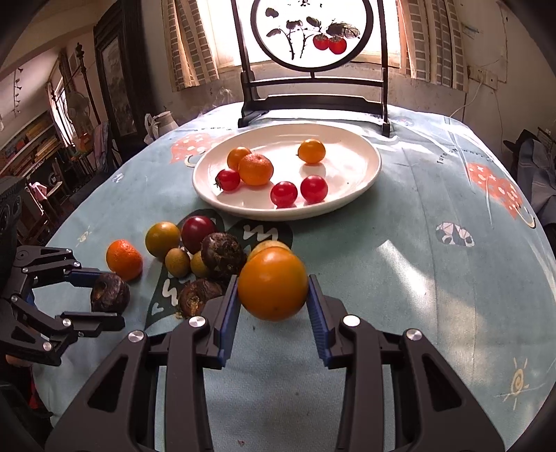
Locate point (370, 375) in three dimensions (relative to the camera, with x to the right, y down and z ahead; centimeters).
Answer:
(2.9, 4.5, 4.9)

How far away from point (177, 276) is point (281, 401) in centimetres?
14.5

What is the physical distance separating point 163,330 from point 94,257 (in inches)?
7.55

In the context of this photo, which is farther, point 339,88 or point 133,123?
point 133,123

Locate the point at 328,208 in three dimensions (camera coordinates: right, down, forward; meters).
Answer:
(0.049, -0.017, 0.192)

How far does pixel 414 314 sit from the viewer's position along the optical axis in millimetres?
130

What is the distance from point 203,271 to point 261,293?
101 millimetres

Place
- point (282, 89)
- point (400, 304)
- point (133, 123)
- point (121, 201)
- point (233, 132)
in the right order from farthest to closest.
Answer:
1. point (133, 123)
2. point (282, 89)
3. point (233, 132)
4. point (121, 201)
5. point (400, 304)

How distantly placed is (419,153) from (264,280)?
1.161 ft

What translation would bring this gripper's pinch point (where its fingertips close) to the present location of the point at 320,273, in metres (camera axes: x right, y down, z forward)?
(0.037, 0.003, 0.047)

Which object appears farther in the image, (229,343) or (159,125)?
(159,125)

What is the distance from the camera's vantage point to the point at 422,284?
145 millimetres

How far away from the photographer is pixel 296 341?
0.454 feet

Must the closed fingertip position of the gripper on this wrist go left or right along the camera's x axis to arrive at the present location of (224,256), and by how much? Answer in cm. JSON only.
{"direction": "left", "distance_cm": 4.4}

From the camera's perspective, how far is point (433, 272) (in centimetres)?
14.8

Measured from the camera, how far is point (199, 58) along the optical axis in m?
0.884

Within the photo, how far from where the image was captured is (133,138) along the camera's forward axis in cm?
134.1

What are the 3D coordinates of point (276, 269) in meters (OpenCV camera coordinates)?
(0.000, 0.020, 0.101)

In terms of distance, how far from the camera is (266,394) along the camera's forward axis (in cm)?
11.2

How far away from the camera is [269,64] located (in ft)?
2.996

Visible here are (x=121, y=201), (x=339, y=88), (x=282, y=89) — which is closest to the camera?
(x=121, y=201)

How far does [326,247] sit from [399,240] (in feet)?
0.241

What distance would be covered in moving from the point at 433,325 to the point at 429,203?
5.95 inches

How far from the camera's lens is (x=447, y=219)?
0.600ft

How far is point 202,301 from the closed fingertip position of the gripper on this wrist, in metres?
0.066

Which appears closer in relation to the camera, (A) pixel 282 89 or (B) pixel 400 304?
(B) pixel 400 304

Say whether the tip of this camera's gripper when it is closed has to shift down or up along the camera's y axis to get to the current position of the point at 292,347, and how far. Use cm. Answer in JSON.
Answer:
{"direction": "down", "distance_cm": 5.0}
